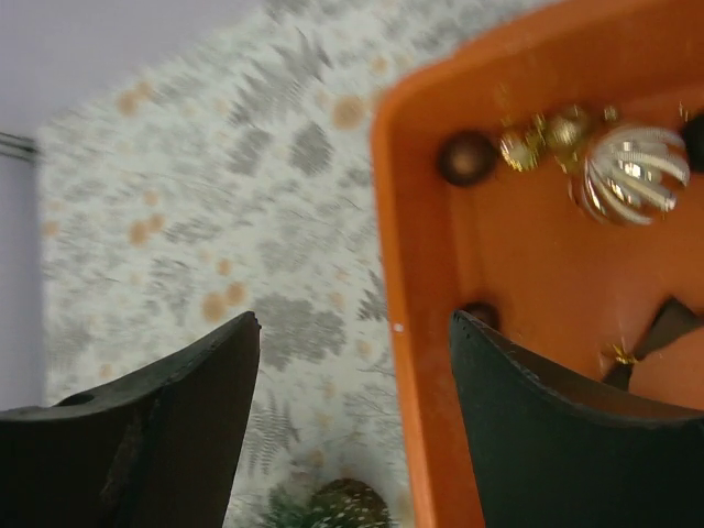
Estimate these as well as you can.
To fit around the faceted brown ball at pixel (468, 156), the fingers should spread 0.05 m.
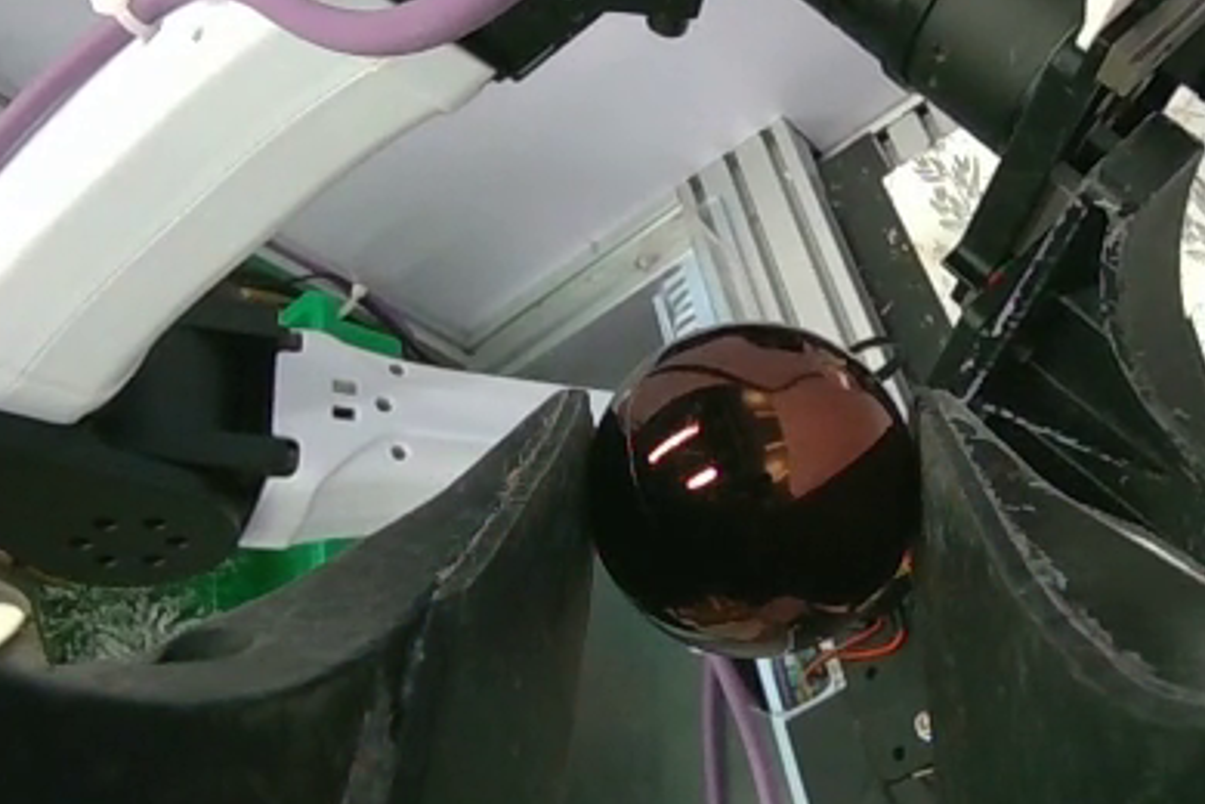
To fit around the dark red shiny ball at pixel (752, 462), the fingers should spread 0.03 m.
